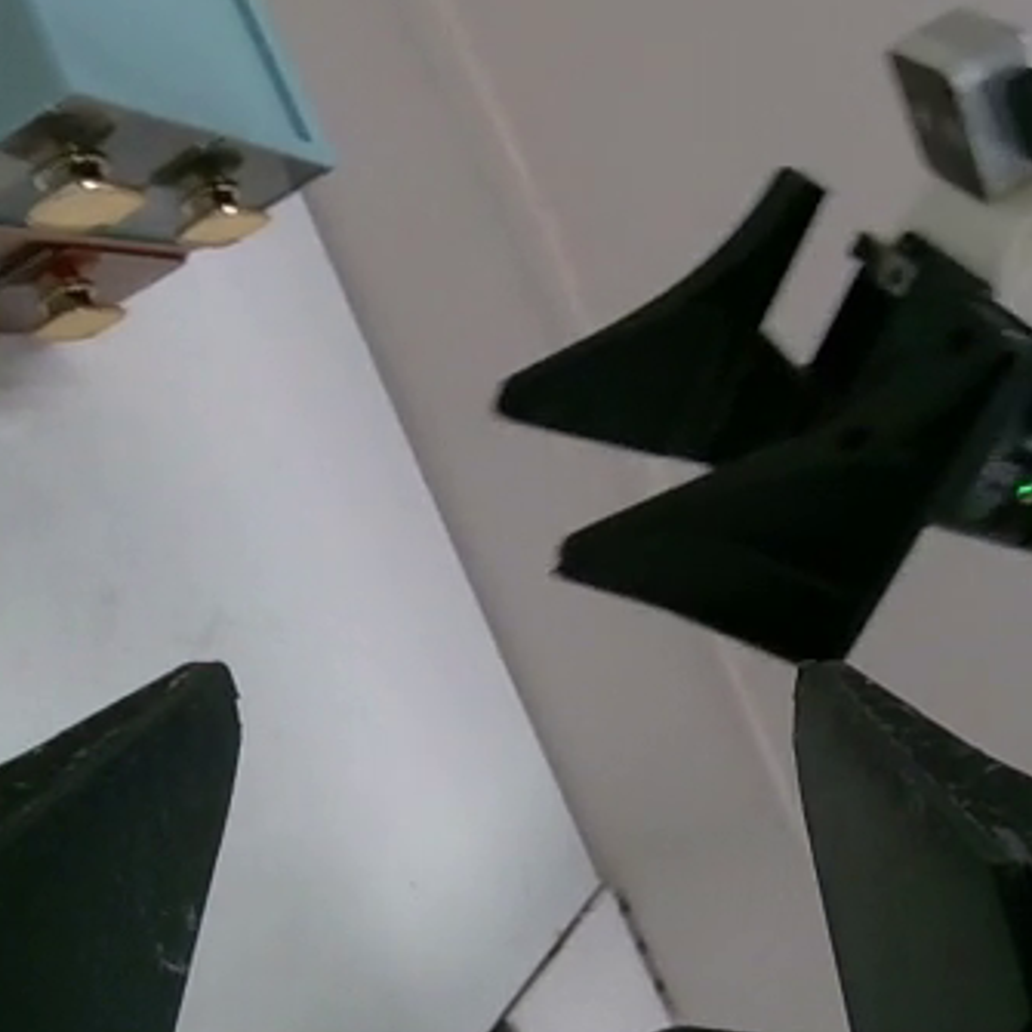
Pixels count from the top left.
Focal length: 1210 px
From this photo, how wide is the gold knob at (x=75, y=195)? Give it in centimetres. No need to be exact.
3 cm wide.

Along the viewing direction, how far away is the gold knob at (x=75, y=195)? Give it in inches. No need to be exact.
Estimated at 14 in.

